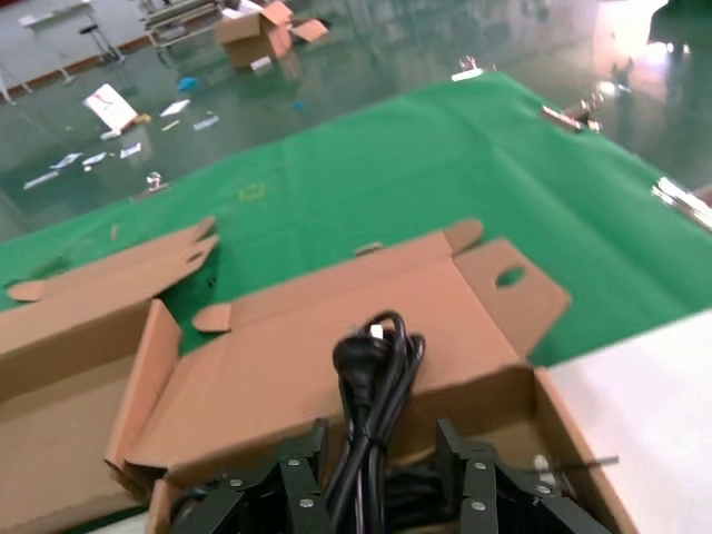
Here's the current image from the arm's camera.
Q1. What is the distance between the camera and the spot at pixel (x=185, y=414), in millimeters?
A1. That's 328 mm.

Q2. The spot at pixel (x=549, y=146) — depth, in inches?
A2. Approximately 20.6 in.

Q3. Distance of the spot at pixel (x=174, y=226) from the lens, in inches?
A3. It's 25.4 in away.

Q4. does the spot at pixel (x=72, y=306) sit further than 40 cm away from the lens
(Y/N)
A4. Y

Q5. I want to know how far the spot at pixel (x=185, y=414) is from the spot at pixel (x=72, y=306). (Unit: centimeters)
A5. roughly 28.0 cm

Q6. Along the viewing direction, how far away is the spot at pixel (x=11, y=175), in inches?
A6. I'd say 147.0 in.

